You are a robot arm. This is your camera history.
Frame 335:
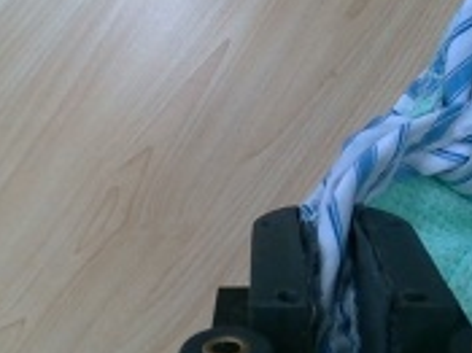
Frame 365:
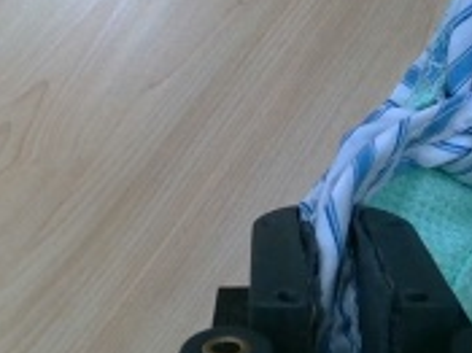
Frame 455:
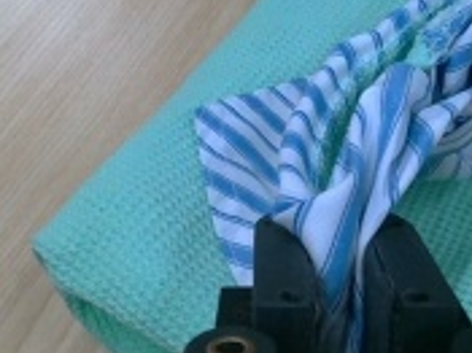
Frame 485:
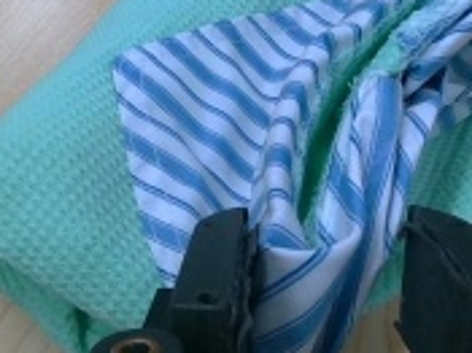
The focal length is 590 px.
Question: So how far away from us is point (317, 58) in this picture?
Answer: approx. 13.2 cm

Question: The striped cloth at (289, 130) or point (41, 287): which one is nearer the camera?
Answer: the striped cloth at (289, 130)

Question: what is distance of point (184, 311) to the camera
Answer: approx. 7.2 cm

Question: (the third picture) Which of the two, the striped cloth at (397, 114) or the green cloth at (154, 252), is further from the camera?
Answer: the green cloth

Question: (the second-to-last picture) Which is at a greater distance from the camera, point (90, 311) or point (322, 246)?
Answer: point (90, 311)

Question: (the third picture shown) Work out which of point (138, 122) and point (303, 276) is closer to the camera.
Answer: point (303, 276)

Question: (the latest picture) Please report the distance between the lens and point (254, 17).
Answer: approx. 17.0 cm

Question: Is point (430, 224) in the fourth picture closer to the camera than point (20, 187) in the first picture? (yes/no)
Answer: yes

